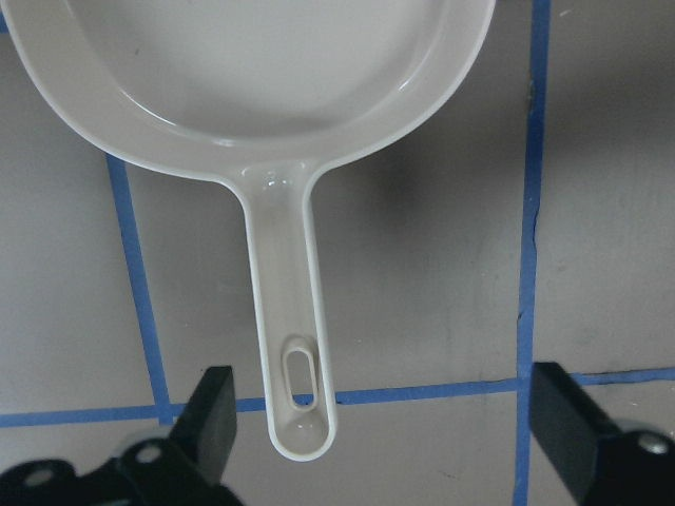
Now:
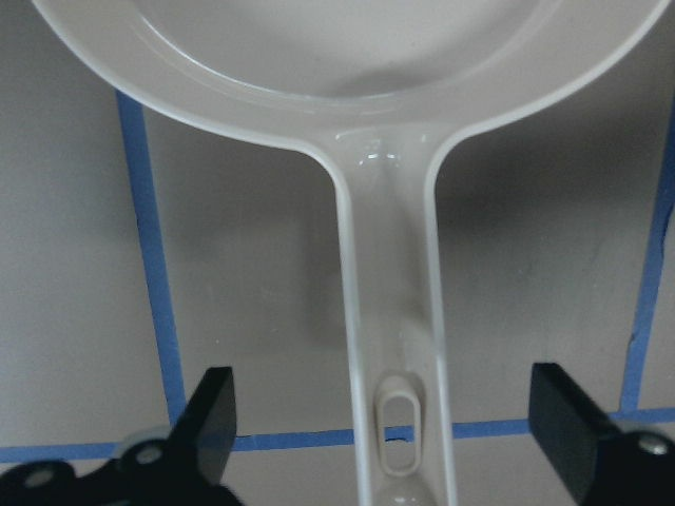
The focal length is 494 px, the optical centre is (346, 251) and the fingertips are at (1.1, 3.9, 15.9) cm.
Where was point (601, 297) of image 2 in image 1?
[489, 284]
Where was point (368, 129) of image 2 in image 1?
[266, 164]
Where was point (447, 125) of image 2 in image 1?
[320, 159]
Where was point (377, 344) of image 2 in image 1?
[282, 315]
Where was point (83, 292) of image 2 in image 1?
[82, 289]
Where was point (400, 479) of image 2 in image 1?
[304, 413]
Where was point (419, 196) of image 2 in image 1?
[300, 211]
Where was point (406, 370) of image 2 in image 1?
[304, 333]
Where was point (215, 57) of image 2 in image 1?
[173, 112]
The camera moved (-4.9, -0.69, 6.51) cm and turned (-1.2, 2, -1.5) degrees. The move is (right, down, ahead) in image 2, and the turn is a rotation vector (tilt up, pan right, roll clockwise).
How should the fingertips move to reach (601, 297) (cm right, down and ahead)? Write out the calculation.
Match in image 1: (489, 284)
Lens distortion: small
Corrected for the turn = (489, 284) rotated by (1.2, -2, 1.5) degrees = (470, 277)
Shift in x = 470 − 601 = -131 px
Pixels from centre = 470 − 346 = 124 px
Depth = (focal length × move right − pixels from centre × move ahead) ÷ shift = (494 × (-4.9) − 124 × 6.51) ÷ (-131) = (-2420.6 − 807.24) ÷ (-131) = -3227.84 ÷ (-131) = 24.6 cm
Right of the camera = (x − centre x) × depth ÷ focal length = (601 − 346) × 24.6 ÷ 494 = 12.7 cm
Down from the camera = (y − centre y) × depth ÷ focal length = (297 − 251) × 24.6 ÷ 494 = 2.3 cm
Offset = (right, down, depth) − fingertips = (12.7, 2.3, 24.6) − (1.1, 3.9, 15.9) = (11.6, -1.6, 8.7) cm
Between the fingers? no
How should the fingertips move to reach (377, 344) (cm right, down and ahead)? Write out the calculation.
Match in image 1: (282, 315)
Lens distortion: small
Corrected for the turn = (282, 315) rotated by (1.2, -2, 1.5) degrees = (263, 303)
Shift in x = 263 − 377 = -114 px
Pixels from centre = 263 − 346 = -83 px
Depth = (focal length × move right − pixels from centre × move ahead) ÷ shift = (494 × (-4.9) − (-83) × 6.51) ÷ (-114) = (-2420.6 − (-540.33)) ÷ (-114) = -1880.27 ÷ (-114) = 16.5 cm
Right of the camera = (x − centre x) × depth ÷ focal length = (377 − 346) × 16.5 ÷ 494 = 1.0 cm
Down from the camera = (y − centre y) × depth ÷ focal length = (344 − 251) × 16.5 ÷ 494 = 3.1 cm
Offset = (right, down, depth) − fingertips = (1.0, 3.1, 16.5) − (1.1, 3.9, 15.9) = (-0.1, -0.8, 0.6) cm
Between the fingers? maybe
